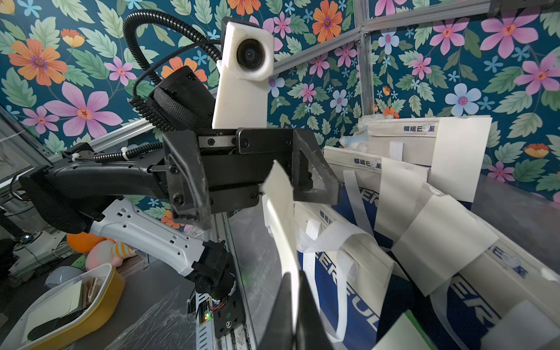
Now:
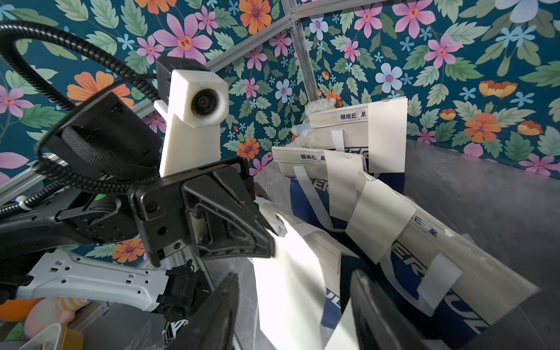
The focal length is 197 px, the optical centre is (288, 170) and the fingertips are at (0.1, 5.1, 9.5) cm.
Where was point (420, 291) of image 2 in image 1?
[485, 343]
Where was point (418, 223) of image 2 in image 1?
[498, 256]
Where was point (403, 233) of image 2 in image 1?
[471, 265]
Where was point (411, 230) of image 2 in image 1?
[485, 263]
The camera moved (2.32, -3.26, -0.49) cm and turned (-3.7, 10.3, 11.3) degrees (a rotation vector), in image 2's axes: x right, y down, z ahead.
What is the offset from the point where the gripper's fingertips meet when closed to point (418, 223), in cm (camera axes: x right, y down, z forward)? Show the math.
In image 1: (498, 256)
Lens distortion: small
Without the rotation = (498, 256) rotated by (3.7, -10.3, -11.3) degrees = (440, 197)
Parallax in y = 197 - 223 = -26 px
Pixels from centre = 197 - 170 = 27 px
Depth = (focal length · move down - pixels from centre · move ahead) / parallax = (197 · (-3.26) - 27 · (-0.49)) / (-26) = (-642.22 - (-13.23)) / (-26) = -628.99 / (-26) = 24.2 cm
Right of the camera ≈ 15.9 cm
Down from the camera ≈ 6.1 cm
From the fingertips = (right, down, depth) - fingertips = (15.9, 6.1, 24.2) - (0.1, 5.1, 9.5) = (15.8, 1.0, 14.7) cm
Is that point where the fingertips would close? no
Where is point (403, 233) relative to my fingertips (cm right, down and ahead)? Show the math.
In image 1: (471, 265)
Lens distortion: small
Without the rotation = (471, 265) rotated by (3.7, -10.3, -11.3) degrees = (422, 210)
Parallax in y = 210 - 233 = -23 px
Pixels from centre = 210 - 170 = 40 px
Depth = (focal length · move down - pixels from centre · move ahead) / parallax = (197 · (-3.26) - 40 · (-0.49)) / (-23) = (-642.22 - (-19.6)) / (-23) = -622.62 / (-23) = 27.1 cm
Right of the camera ≈ 15.8 cm
Down from the camera ≈ 8.1 cm
From the fingertips = (right, down, depth) - fingertips = (15.8, 8.1, 27.1) - (0.1, 5.1, 9.5) = (15.7, 3.0, 17.6) cm
Is that point where the fingertips would close? no
